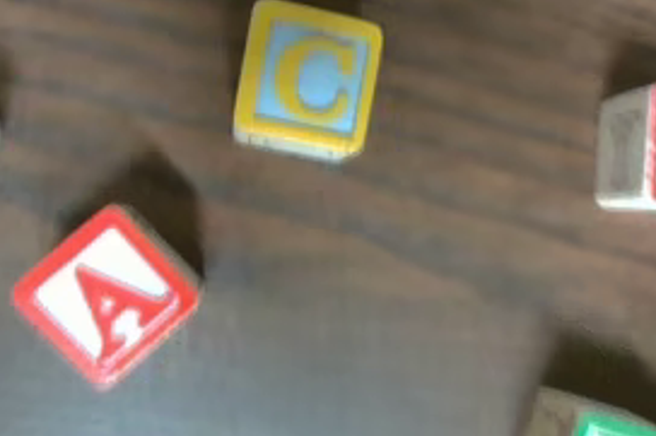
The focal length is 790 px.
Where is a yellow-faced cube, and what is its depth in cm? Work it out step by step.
Location: (312, 51)
Edges: (294, 151), (322, 10)
Apparent size = √((322 − 294)² + (151 − 10)²) = 144 px
True size ≈ 3.2 cm
Depth = focal length × true size ÷ apparent size = 790 × 3.2 ÷ 144 = 17.6 cm
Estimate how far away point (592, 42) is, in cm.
22.1
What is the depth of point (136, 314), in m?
0.17
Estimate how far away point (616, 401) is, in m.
0.23
